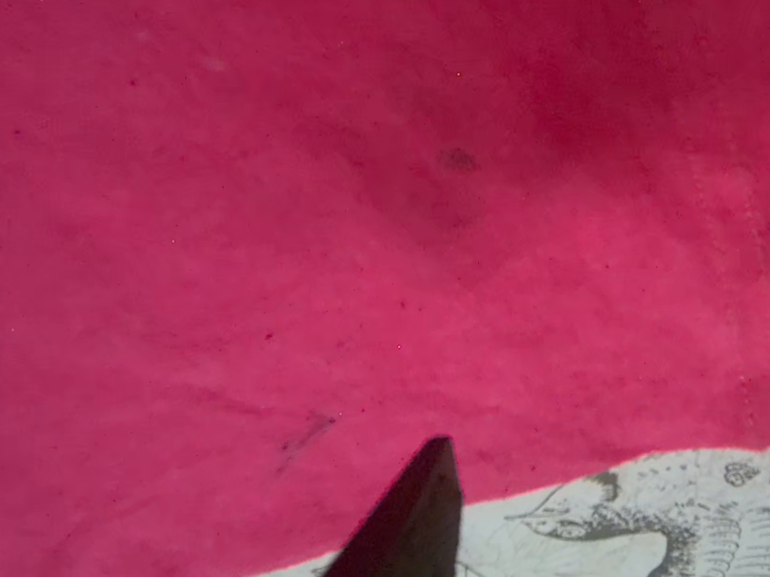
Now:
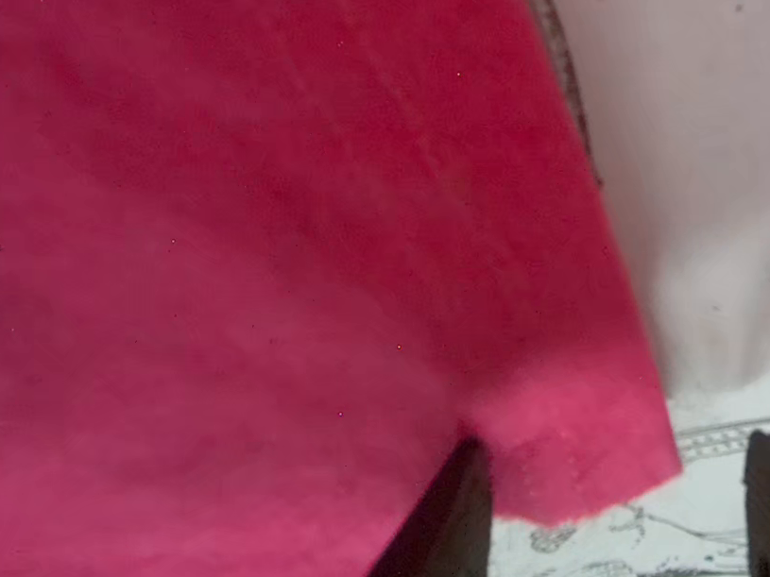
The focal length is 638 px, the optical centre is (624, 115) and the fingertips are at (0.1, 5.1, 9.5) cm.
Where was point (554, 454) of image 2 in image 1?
[768, 390]
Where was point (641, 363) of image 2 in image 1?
out of view
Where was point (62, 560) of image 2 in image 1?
[446, 394]
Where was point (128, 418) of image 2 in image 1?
[516, 301]
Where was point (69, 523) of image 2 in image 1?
[460, 367]
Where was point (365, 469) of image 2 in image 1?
[633, 374]
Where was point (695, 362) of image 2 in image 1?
out of view
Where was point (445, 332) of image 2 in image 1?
[715, 277]
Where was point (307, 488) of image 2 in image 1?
[596, 379]
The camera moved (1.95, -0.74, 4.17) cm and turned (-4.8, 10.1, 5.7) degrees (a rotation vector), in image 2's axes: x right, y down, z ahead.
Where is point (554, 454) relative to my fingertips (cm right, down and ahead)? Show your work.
In image 1: (768, 390)
Lens distortion: small
With the camera's turn undone = (768, 390) rotated by (4.8, -10.1, -5.7) degrees = (673, 313)
Shift in y = 313 - 454 = -141 px
Pixels from centre = 313 - 115 = 198 px
Depth = (focal length × move down - pixels from centre × move ahead) / shift = (638 × (-0.74) - 198 × 4.17) / (-141) = (-472.12 - 825.66) / (-141) = -1297.78 / (-141) = 9.2 cm
Right of the camera ≈ -1.0 cm
Down from the camera ≈ 4.6 cm
Offset = (right, down, depth) - fingertips = (-1.0, 4.6, 9.2) - (0.1, 5.1, 9.5) = (-1.1, -0.5, -0.3) cm
Between the fingers? yes
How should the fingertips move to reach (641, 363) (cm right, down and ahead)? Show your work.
In image 1: out of view, so can't triangulate
Depth ≈ 9.3 cm
Right of the camera ≈ 0.2 cm
Down from the camera ≈ 3.4 cm
Offset = (right, down, depth) - fingertips = (0.2, 3.4, 9.3) - (0.1, 5.1, 9.5) = (0.1, -1.7, -0.2) cm
Between the fingers? maybe
